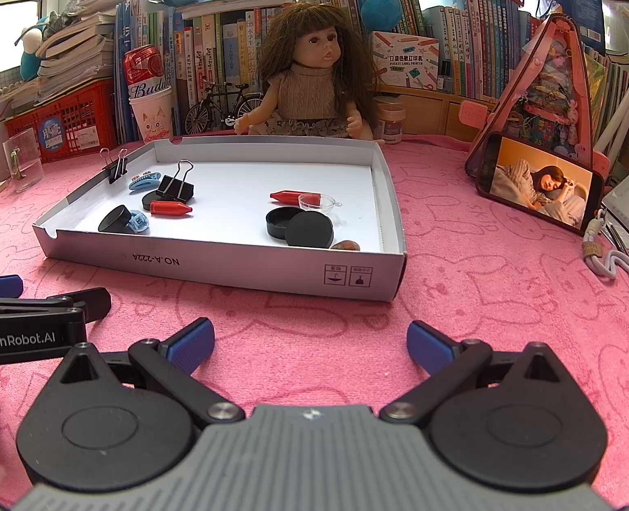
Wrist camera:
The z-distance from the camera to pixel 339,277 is 6.6 inches.
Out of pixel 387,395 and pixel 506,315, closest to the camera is pixel 387,395.
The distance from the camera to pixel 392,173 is 13.7 inches.
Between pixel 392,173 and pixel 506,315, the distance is 9.0 inches.
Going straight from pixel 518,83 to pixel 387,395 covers 13.8 inches.
